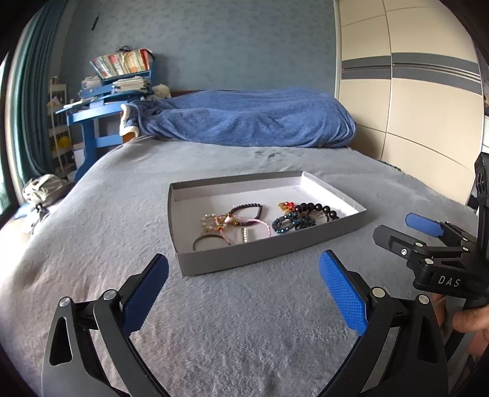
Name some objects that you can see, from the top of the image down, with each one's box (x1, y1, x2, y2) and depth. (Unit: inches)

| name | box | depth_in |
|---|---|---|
| blue blanket | [120, 88, 355, 148] | 39.8 |
| blue desk | [56, 91, 144, 182] | 39.0 |
| gray shallow box | [168, 171, 366, 276] | 13.1 |
| black beaded bracelet | [295, 202, 339, 221] | 11.9 |
| black beaded bracelet | [272, 211, 316, 234] | 10.3 |

